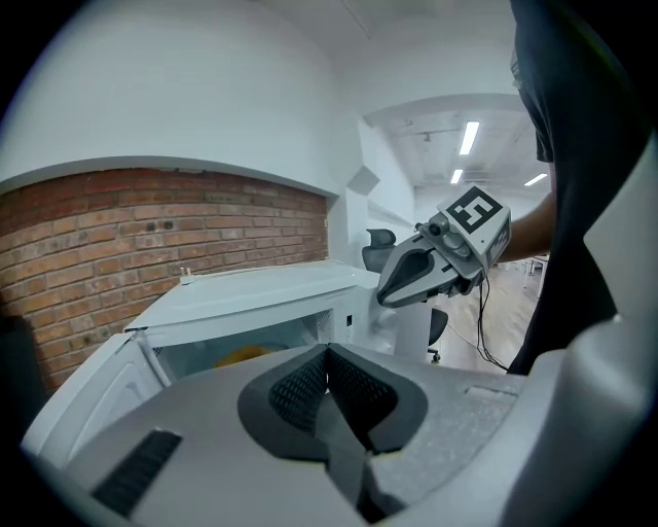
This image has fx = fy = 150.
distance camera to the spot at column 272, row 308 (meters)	0.207
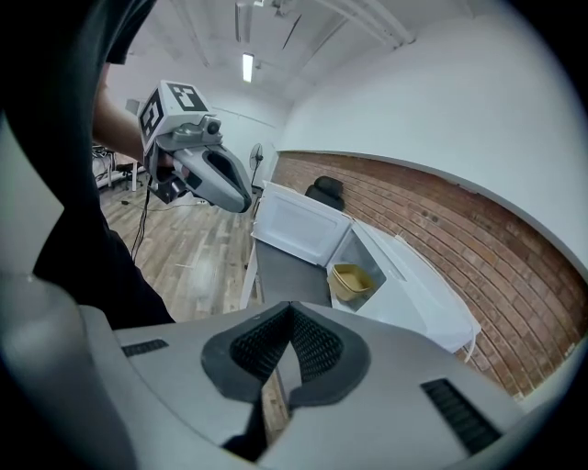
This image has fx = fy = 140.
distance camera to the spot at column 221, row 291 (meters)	1.051
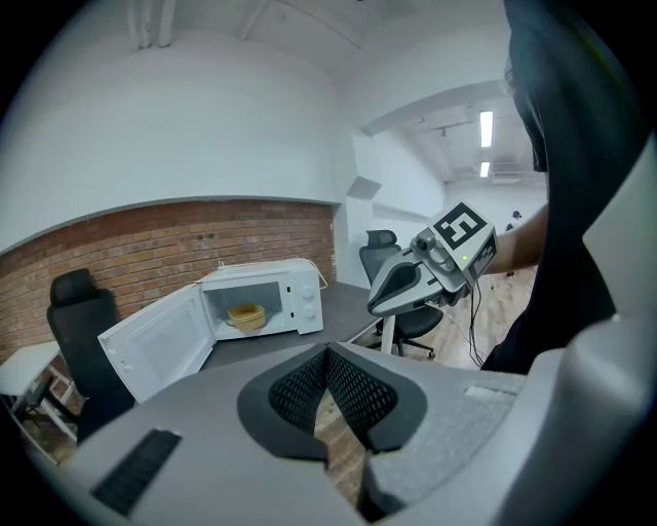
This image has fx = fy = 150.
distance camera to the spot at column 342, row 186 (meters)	1.324
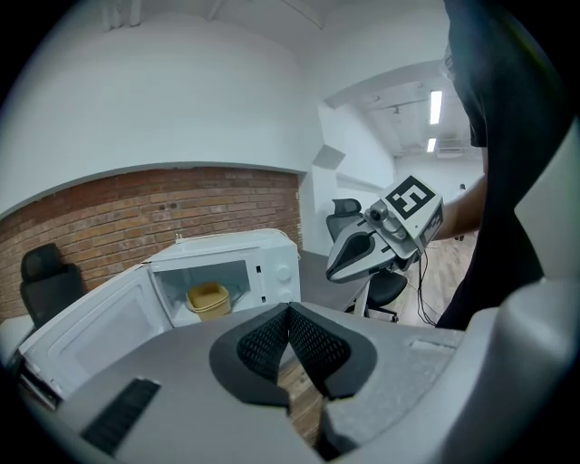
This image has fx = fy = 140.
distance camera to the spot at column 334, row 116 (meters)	1.111
